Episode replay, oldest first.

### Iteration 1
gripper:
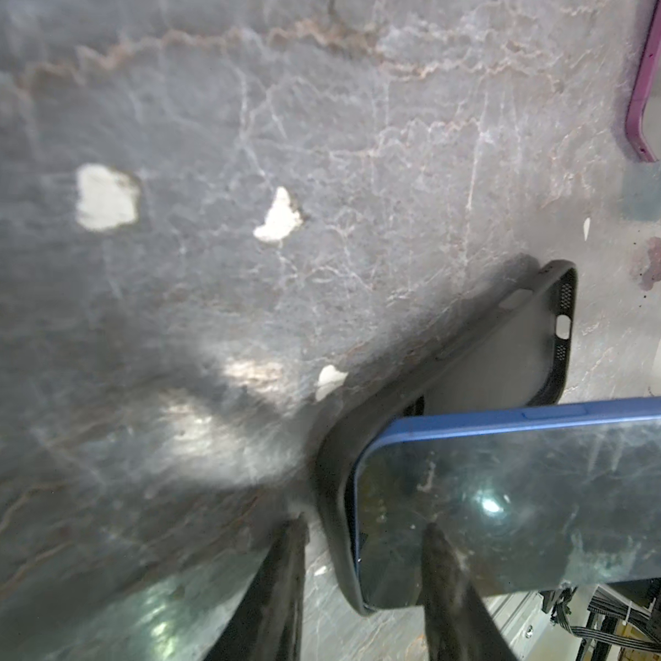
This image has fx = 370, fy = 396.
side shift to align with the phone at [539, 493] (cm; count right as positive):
5

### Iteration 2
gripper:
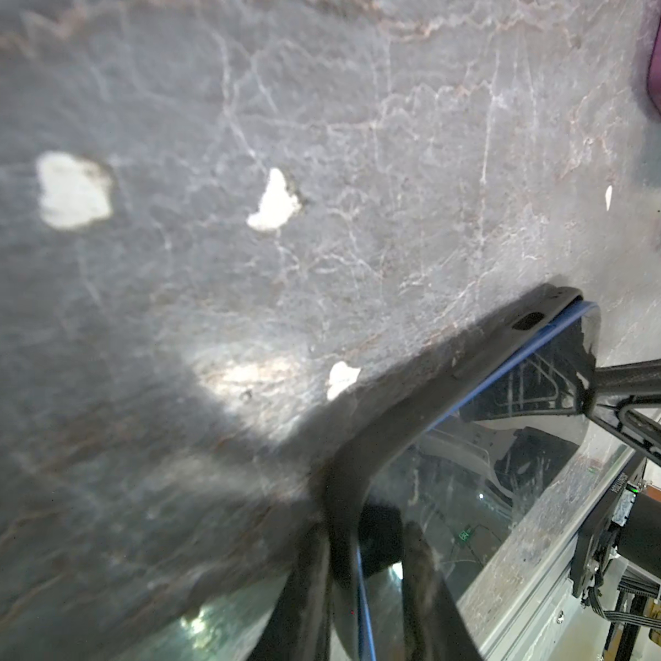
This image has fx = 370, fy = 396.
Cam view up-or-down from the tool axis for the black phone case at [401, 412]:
up

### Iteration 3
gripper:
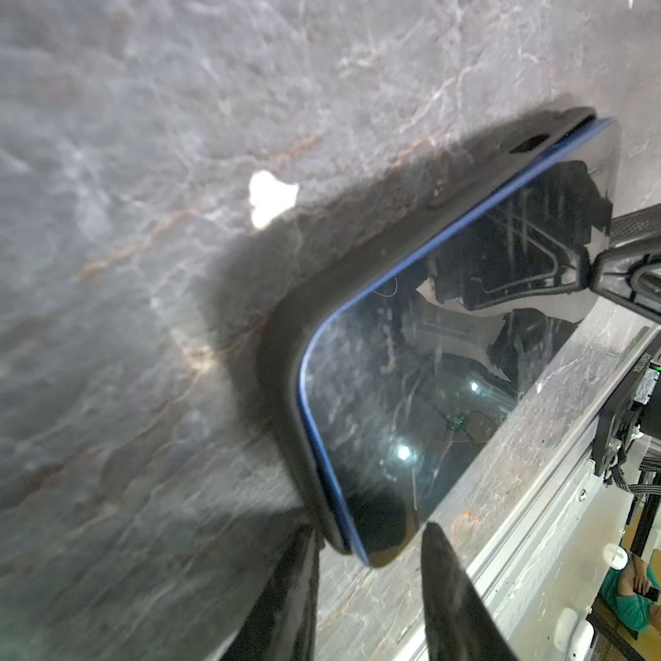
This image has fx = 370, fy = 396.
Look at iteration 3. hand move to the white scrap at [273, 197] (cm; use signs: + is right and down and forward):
[-2, -8, 1]

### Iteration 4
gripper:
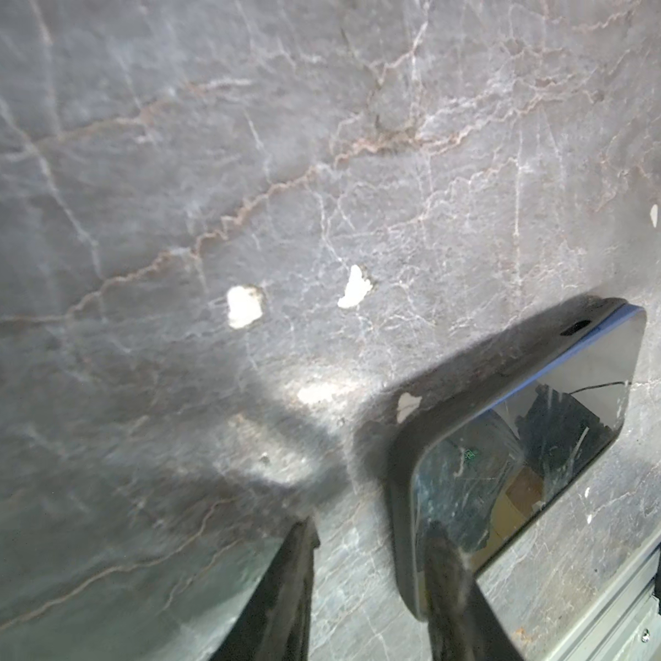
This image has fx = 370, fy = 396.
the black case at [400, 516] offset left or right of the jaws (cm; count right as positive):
1

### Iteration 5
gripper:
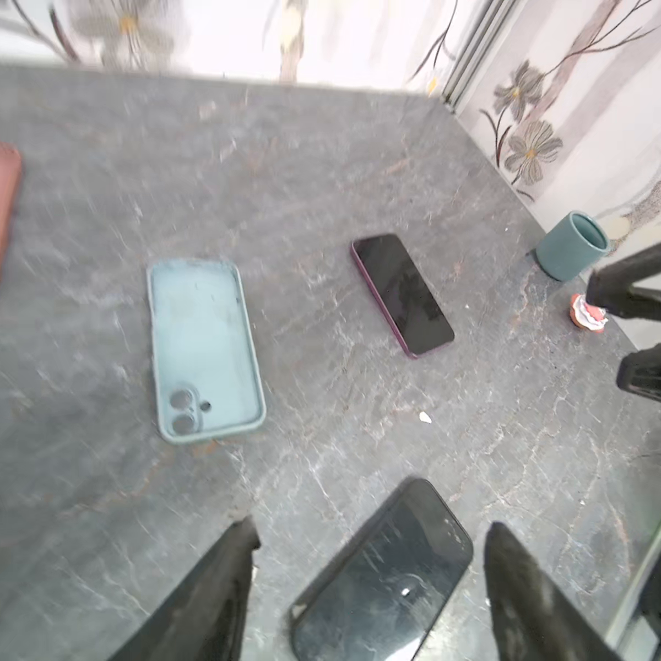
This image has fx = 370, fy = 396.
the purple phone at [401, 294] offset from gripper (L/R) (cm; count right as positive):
5
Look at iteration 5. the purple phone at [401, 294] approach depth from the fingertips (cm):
33
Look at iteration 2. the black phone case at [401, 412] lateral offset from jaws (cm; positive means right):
1
